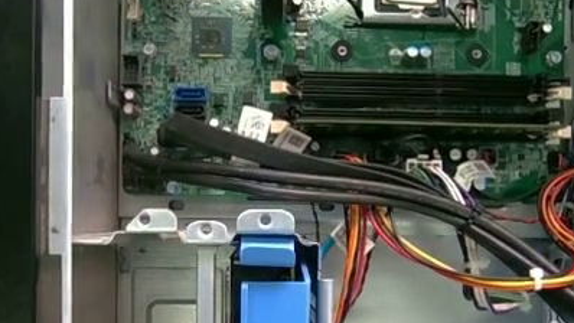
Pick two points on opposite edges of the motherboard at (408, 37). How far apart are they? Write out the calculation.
Actual size ≈ 24.9 cm
Opposite edges: (121, 37), (566, 37)
Size in the image = 566 - 121 = 445 px
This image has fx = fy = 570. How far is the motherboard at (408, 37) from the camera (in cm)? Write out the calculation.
Depth = focal length · actual size / size in the image = 570 · 24.9 / 445 = 31.9 cm
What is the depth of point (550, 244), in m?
0.327
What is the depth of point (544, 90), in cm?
30.4
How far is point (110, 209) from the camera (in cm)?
30.0
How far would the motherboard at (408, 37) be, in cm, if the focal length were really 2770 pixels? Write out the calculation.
Depth = focal length · actual size / size in the image = 2770 · 24.9 / 445 = 155.0 cm
